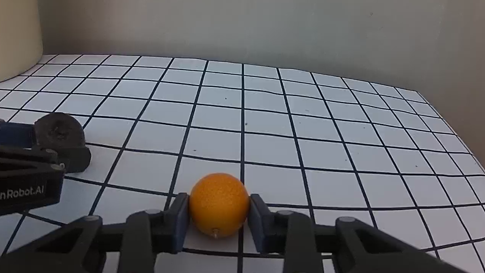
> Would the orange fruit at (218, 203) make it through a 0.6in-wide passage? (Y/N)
N.
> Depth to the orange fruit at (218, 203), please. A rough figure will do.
Around 13cm.
